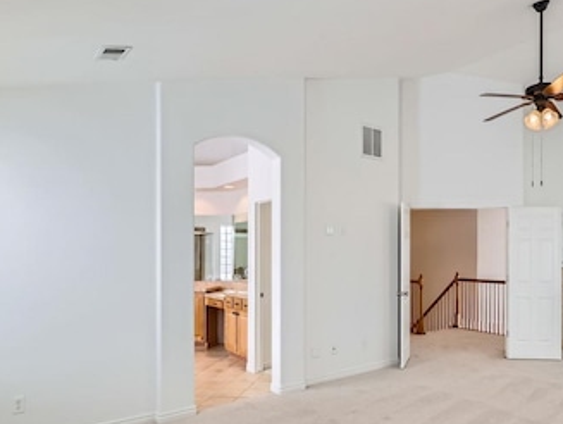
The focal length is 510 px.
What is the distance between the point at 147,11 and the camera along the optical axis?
316cm

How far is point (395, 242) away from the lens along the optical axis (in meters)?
6.39

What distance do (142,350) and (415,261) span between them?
6936 mm

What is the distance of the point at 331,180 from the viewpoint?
5930 millimetres

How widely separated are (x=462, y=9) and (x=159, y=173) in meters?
2.87

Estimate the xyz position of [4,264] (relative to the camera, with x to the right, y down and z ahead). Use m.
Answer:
(-2.02, 0.42, 4.21)

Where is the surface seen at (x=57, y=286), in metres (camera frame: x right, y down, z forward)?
(-1.72, 0.61, 4.36)

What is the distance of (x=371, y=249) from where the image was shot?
6187 millimetres

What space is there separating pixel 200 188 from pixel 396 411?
598 cm

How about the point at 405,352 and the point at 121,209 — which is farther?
the point at 405,352

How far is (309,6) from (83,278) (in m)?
2.78

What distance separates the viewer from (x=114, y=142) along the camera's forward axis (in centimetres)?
464

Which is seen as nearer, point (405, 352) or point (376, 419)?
point (376, 419)

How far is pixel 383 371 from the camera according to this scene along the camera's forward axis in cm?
603

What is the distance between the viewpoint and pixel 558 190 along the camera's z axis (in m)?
7.08

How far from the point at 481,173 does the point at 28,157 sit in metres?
5.25

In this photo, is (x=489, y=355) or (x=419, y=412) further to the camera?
(x=489, y=355)

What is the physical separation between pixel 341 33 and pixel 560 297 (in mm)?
4817

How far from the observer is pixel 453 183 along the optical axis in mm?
6704

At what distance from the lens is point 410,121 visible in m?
6.69

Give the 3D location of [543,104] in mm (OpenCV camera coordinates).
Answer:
(2321, -951, 4243)
